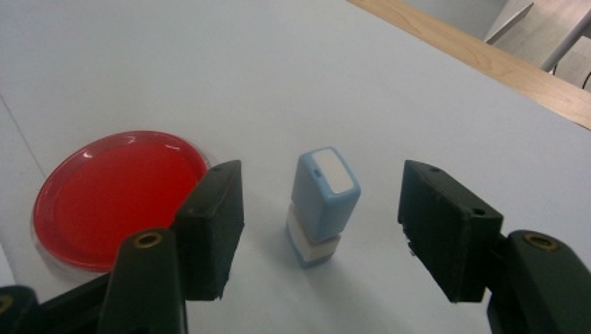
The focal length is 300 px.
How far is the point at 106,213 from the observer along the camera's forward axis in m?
0.137

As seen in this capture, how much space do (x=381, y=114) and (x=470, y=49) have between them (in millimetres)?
183

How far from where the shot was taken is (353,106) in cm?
21.5

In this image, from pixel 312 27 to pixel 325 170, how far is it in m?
0.216

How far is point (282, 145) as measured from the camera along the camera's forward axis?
187mm

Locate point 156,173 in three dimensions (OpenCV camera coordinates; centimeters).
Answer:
(-6.9, 0.3, 15.1)

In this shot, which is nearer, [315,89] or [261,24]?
[315,89]

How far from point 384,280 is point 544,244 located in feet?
0.285

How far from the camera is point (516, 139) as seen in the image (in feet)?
0.685

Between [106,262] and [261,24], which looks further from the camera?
[261,24]

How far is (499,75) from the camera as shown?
289 mm

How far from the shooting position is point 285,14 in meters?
0.286

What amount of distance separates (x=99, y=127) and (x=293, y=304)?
0.154m

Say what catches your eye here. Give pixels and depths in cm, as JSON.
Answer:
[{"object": "small blue-and-white stamp", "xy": [321, 206], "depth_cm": 10.2}]

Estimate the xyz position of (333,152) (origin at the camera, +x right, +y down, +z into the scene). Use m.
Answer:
(0.014, -0.005, 0.108)

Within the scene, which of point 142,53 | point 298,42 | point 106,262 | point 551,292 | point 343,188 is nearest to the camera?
point 551,292

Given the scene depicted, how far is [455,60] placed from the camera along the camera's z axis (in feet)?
0.864

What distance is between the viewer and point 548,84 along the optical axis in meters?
0.289
